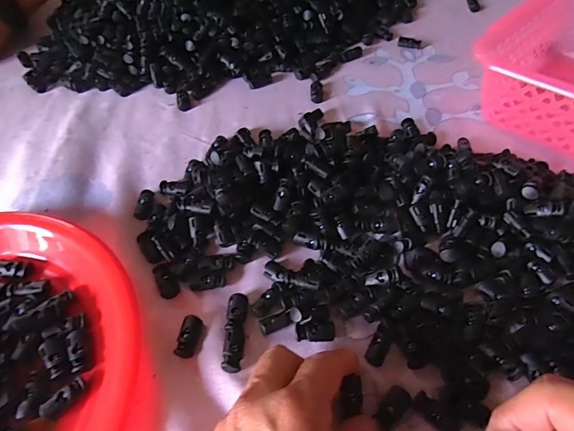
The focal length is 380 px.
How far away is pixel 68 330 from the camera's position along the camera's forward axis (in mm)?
266

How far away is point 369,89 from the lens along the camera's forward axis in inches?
16.69

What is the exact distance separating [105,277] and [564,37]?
519 mm

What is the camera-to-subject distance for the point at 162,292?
286 mm

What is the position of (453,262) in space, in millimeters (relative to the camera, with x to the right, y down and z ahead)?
(124, 35, 287)

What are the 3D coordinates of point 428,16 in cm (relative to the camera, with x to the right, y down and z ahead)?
(18.7, -26.3, 50.8)

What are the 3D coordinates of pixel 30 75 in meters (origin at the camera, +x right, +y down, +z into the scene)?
(-0.300, -0.164, 0.449)

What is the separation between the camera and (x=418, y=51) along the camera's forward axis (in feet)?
1.511

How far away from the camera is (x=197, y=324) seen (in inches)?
10.67

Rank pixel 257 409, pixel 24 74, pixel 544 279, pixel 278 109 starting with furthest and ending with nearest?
pixel 24 74 → pixel 278 109 → pixel 544 279 → pixel 257 409

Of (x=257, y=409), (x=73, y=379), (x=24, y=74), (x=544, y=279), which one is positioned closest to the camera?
(x=257, y=409)

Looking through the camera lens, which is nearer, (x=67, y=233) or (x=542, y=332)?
(x=542, y=332)

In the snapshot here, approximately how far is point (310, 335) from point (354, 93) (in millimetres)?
274

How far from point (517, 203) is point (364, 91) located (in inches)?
7.72

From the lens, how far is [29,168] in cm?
36.3

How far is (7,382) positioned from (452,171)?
0.351m

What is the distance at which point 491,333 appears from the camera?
0.258m

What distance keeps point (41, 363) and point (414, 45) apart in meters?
0.484

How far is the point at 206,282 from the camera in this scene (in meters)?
0.290

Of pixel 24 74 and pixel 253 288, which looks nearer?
pixel 253 288

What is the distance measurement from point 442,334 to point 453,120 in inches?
8.92

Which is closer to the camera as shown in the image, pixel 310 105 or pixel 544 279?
pixel 544 279

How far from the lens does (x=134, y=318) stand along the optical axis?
0.255 meters
